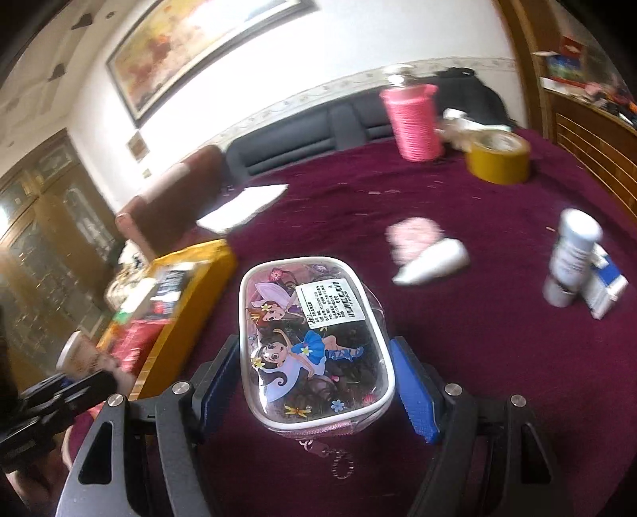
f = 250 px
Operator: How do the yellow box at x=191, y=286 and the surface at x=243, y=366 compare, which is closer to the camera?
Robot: The surface at x=243, y=366.
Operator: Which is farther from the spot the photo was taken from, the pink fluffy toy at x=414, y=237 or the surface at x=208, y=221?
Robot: The surface at x=208, y=221.
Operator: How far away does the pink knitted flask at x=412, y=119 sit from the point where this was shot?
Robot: 330mm.
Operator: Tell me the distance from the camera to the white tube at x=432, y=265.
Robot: 196mm.
